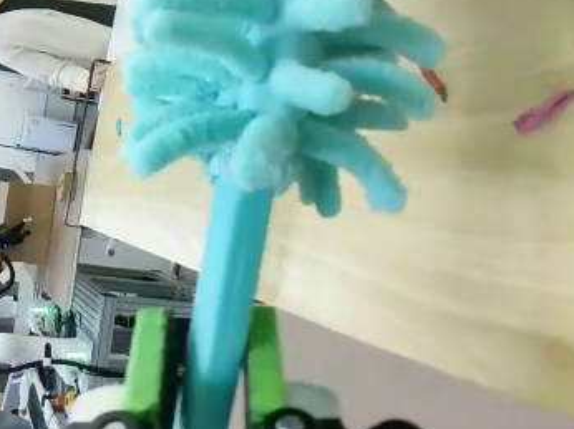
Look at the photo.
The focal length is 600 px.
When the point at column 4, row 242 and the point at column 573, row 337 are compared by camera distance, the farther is the point at column 4, row 242.
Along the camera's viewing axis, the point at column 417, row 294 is two hundred thirty-seven millimetres out.
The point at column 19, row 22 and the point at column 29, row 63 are one hundred sixty-four millimetres apart.
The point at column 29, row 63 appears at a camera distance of two thousand nine millimetres.
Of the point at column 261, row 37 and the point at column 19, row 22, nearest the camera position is the point at column 261, row 37.
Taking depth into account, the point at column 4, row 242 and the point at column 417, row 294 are two thousand two hundred seventy-six millimetres apart.
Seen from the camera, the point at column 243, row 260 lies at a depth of one hundred twenty-two millimetres.
